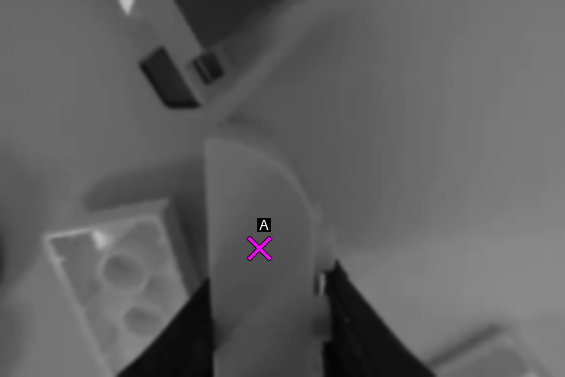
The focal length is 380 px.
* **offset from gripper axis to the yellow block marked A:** left 0.3 cm / up 2.8 cm
